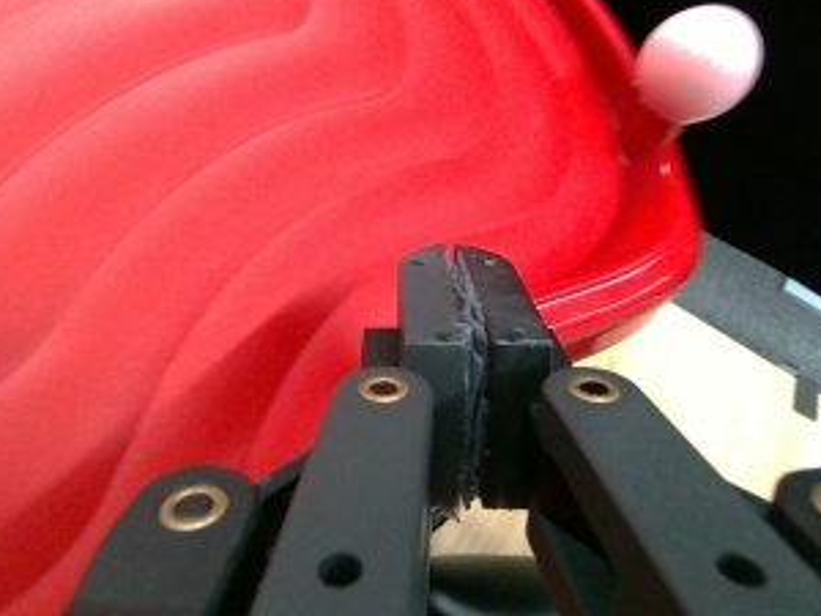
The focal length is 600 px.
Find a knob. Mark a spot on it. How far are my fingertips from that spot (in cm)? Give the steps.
Where the fingertips would meet: at (444, 298), depth ≈ 11.2 cm
Knob: at (699, 64), depth ≈ 15.5 cm
Forward = object depth − fingertip depth = 15.5 − 11.2 = 4.3 cm
Right of the fingertips ≈ 7.1 cm
Down from the fingertips ≈ -6.1 cm
Distance = √(forward² + right² + down²) = √(4.3² + 7.1² + (-6.1)²) = 10.3 cm
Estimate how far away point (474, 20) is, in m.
0.16
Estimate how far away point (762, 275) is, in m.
1.55
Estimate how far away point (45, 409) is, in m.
0.09
